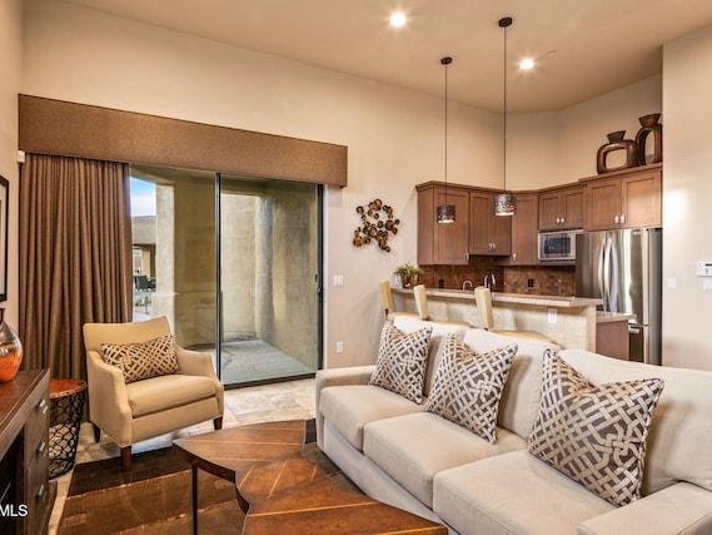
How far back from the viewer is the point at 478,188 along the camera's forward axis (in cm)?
559

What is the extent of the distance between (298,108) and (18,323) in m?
3.28

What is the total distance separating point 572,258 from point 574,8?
2.85 metres

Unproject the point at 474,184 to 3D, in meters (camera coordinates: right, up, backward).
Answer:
(1.65, 1.15, -5.91)

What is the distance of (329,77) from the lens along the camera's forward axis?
478cm

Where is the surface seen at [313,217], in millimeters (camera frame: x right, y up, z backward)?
(-499, 579, -4818)

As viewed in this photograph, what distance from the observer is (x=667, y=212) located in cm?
423

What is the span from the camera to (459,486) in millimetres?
1581

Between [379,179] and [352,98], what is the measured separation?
1.00m

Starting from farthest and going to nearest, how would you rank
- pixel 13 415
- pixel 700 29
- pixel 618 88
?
pixel 618 88 > pixel 700 29 > pixel 13 415

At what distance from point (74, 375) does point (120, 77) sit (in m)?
2.60

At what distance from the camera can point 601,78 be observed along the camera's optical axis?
16.7 feet

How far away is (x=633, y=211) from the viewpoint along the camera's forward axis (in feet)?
15.3

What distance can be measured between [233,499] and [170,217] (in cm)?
274

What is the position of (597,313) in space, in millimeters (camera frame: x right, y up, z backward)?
(2050, -394, -3656)

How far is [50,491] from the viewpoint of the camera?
223cm

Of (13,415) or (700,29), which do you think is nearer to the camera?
(13,415)

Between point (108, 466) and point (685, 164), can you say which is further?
point (685, 164)

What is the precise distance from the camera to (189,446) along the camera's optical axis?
6.55 feet

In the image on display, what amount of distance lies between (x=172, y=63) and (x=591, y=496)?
444 centimetres

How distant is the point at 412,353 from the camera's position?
264 centimetres

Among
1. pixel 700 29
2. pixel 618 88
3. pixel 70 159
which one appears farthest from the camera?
pixel 618 88

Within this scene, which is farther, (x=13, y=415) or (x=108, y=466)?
(x=108, y=466)
